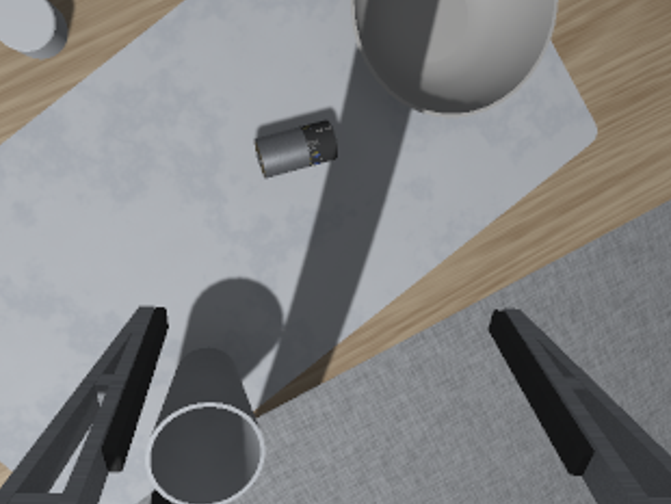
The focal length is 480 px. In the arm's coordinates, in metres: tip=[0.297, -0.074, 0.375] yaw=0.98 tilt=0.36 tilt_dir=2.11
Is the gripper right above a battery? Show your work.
Battery: at (295, 148)
Going straight down, the gripper lands at: (237, 186)
Gap right in the image ≈ 0.043 m
Gap up in the image ≈ 0.033 m
Image right, in the arm's axes = (cos(yaw), sin(yaw)) = (cos(0.98), sin(0.98)) = (0.557, 0.830)
Image up, in the arm's axes = (-sin(yaw), cos(yaw)) = (-0.830, 0.557)
Move = gap right * image right + gap up * image up = 0.043 * (0.557, 0.830) + 0.033 * (-0.830, 0.557) = (-0.003, 0.054) m
Goal = tip + move = (0.297, -0.074) + (-0.003, 0.054) = (0.294, -0.020) m
Length of the move = sqrt((-0.003)^2 + 0.054^2) = 0.054 m
Lined up (within 0.02 m)? 0.054 >= 0.02, so no
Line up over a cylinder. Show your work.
Cylinder: at (27, 22)
Going straight down, the gripper lands at: (237, 186)
Gap right in the image ≈ -0.145 m
Gap up in the image ≈ 0.115 m
Image right, in the arm's axes = (cos(yaw), sin(yaw)) = (cos(0.98), sin(0.98)) = (0.557, 0.830)
Image up, in the arm's axes = (-sin(yaw), cos(yaw)) = (-0.830, 0.557)
Move = gap right * image right + gap up * image up = -0.145 * (0.557, 0.830) + 0.115 * (-0.830, 0.557) = (-0.176, -0.056) m
Goal = tip + move = (0.297, -0.074) + (-0.176, -0.056) = (0.121, -0.130) m
Length of the move = sqrt((-0.176)^2 + (-0.056)^2) = 0.185 m
Lined up already (within 0.02 m)? 0.185 >= 0.02, so no
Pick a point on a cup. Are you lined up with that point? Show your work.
Cup: at (204, 438)
Going straight down, the gripper lands at: (237, 186)
Gap right in the image ≈ -0.031 m
Gap up in the image ≈ -0.201 m
Image right, in the arm's axes = (cos(yaw), sin(yaw)) = (cos(0.98), sin(0.98)) = (0.557, 0.830)
Image up, in the arm's axes = (-sin(yaw), cos(yaw)) = (-0.830, 0.557)
Move = gap right * image right + gap up * image up = -0.031 * (0.557, 0.830) + (-0.201) * (-0.830, 0.557) = (0.150, -0.138) m
Goal = tip + move = (0.297, -0.074) + (0.150, -0.138) = (0.447, -0.212) m
Length of the move = sqrt(0.150^2 + (-0.138)^2) = 0.204 m
Lined up (within 0.02 m)? 0.204 >= 0.02, so no
